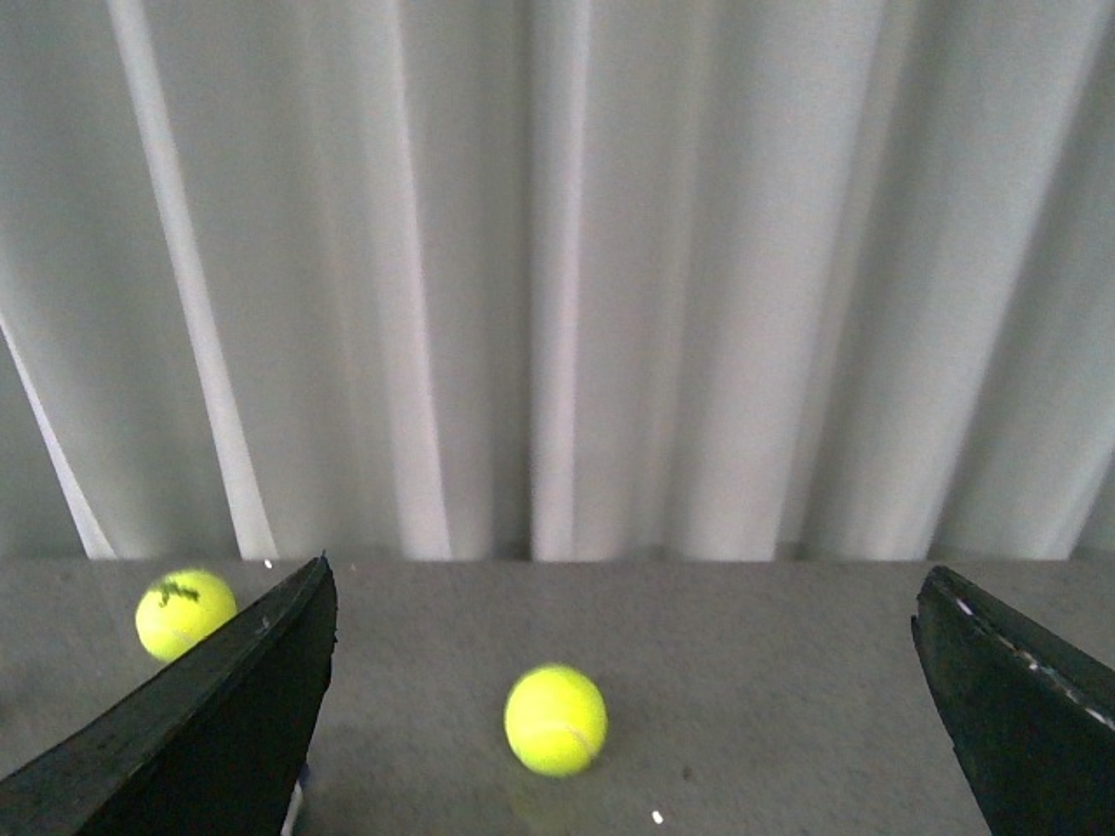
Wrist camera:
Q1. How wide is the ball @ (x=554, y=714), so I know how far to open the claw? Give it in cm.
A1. 6 centimeters

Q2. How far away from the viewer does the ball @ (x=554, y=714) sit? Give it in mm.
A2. 438 millimeters

